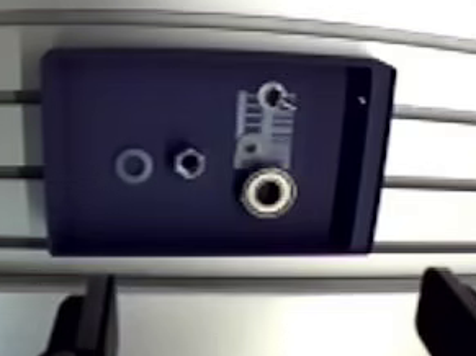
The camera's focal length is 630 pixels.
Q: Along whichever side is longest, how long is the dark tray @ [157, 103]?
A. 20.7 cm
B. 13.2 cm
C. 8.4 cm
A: A. 20.7 cm
